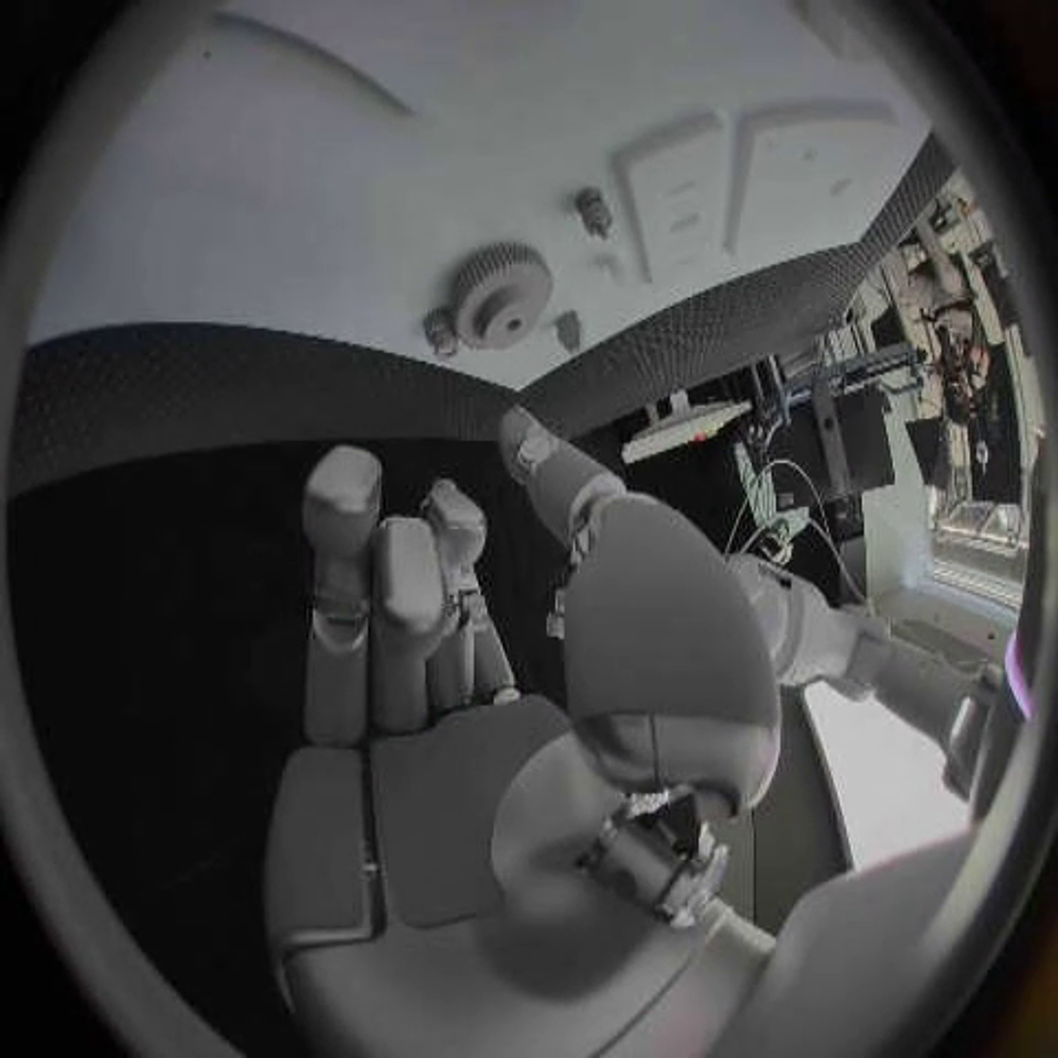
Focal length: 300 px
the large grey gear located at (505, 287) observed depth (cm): 13.6
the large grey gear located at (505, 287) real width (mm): 56
